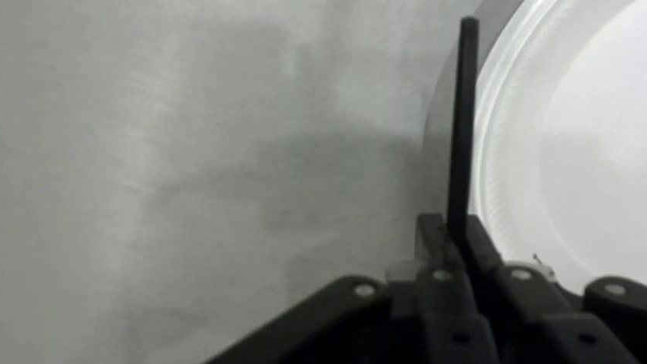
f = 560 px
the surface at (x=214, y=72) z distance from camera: 0.245 meters
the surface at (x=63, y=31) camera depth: 0.244 meters
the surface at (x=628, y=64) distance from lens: 0.226 meters
